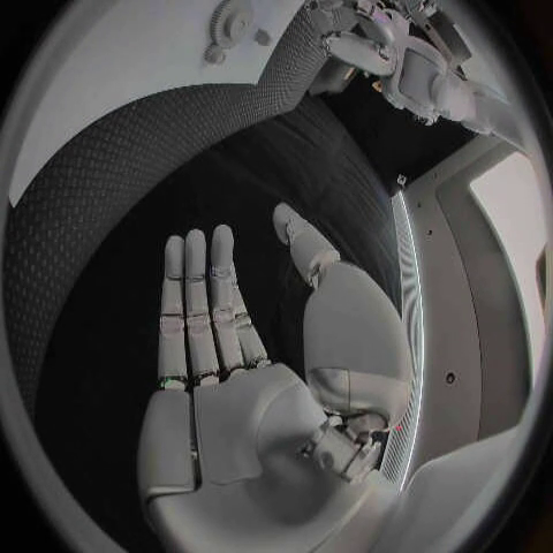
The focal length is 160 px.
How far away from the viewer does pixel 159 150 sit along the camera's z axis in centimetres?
15.5

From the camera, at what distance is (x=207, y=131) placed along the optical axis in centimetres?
23.1

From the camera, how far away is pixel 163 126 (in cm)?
13.4

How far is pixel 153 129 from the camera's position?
4.93 inches

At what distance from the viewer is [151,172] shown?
0.168 m

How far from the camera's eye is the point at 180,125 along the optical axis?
0.517ft
